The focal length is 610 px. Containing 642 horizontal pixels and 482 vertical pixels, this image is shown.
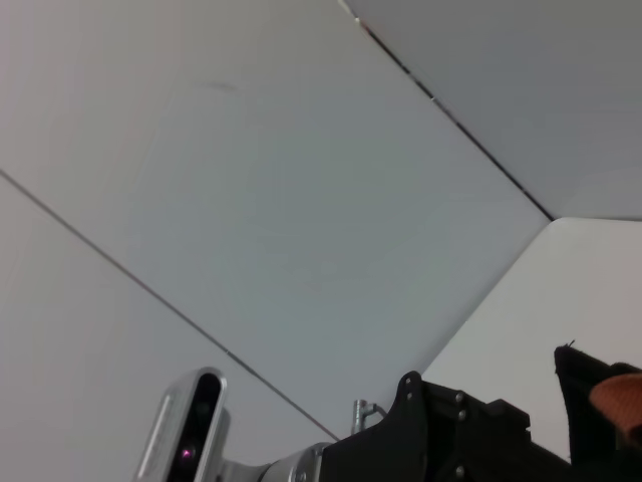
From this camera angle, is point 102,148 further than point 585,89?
Yes

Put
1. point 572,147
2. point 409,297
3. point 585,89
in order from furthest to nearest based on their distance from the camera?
point 409,297 > point 572,147 > point 585,89

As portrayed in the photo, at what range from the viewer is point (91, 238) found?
0.657 m

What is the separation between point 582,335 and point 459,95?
0.294 m

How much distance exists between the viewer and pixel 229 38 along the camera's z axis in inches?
26.28

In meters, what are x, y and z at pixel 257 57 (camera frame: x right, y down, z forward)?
(-0.078, -0.205, 0.677)

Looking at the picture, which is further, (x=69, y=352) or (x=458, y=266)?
(x=458, y=266)

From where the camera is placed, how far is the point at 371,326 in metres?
0.760

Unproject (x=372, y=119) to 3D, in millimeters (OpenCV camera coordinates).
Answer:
(53, -146, 722)

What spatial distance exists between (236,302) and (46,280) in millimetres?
202

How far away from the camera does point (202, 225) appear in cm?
68.6

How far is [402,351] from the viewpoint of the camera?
0.778 metres

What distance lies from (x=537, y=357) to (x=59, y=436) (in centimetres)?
52.8

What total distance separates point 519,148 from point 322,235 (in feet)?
0.824

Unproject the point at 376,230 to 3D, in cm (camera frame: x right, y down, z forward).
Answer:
(6.0, -1.5, 74.4)

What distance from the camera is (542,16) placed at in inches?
20.06

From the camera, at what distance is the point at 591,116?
57.7cm

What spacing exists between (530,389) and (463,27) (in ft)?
1.210

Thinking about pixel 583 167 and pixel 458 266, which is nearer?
pixel 583 167

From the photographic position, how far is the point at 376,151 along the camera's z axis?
0.729 metres

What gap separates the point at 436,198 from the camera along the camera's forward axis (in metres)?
0.760

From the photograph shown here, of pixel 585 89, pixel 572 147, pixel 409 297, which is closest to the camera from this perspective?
pixel 585 89

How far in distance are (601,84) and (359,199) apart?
0.295 metres
